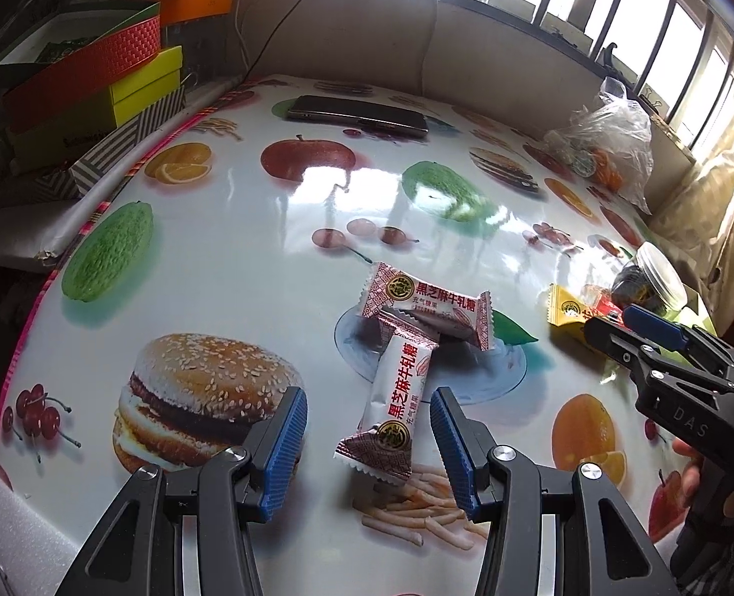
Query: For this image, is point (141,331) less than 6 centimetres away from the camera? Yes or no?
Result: No.
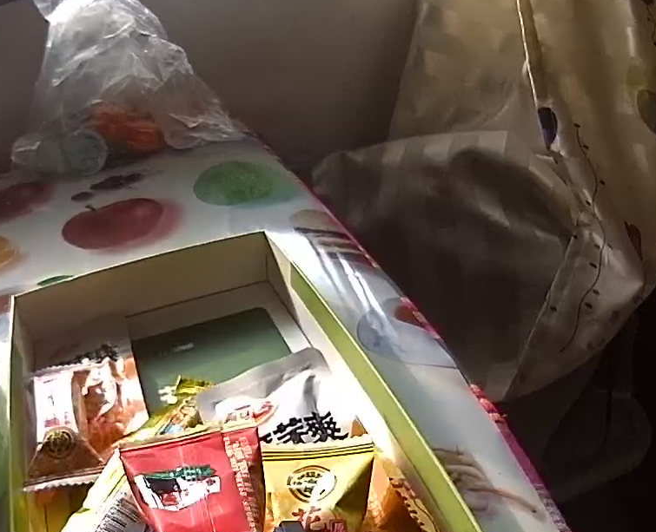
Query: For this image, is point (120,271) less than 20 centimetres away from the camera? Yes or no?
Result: No.
